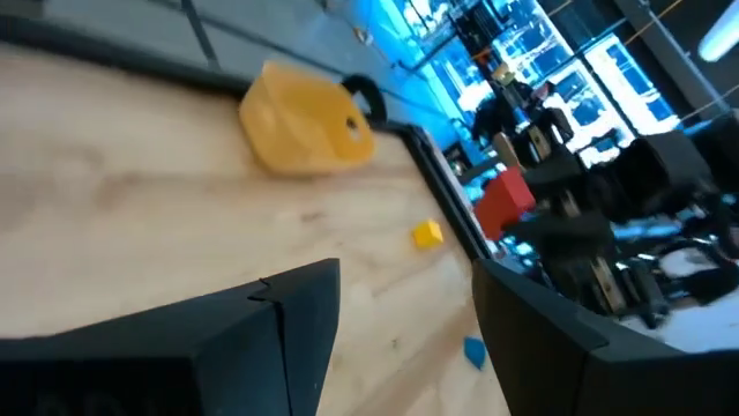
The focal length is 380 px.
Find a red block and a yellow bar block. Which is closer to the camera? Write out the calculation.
Red block: at (506, 201), depth ≈ 26.7 cm
Yellow bar block: at (427, 232), depth ≈ 53.9 cm
Depths: 26.7 < 53.9
Closer to the camera: red block
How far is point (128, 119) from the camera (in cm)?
28.3
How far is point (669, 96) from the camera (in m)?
3.525
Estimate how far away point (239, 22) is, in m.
2.215
